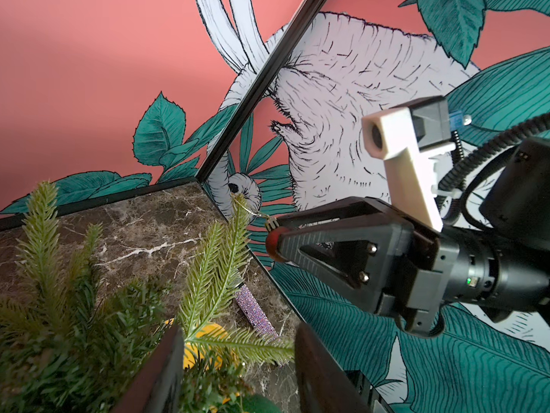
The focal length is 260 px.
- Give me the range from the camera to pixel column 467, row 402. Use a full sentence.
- Judging by eye, pixel column 467, row 402 is 683 mm from the camera.
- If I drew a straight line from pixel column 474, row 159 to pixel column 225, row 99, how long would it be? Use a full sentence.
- Measured point to point, pixel column 474, row 159 and pixel column 225, row 99 are 596 mm apart.
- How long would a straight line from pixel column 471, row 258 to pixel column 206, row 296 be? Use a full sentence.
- Measured in 3D, the distance from pixel column 471, row 258 to pixel column 206, row 296 is 185 mm.
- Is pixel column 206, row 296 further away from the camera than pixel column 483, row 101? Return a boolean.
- false
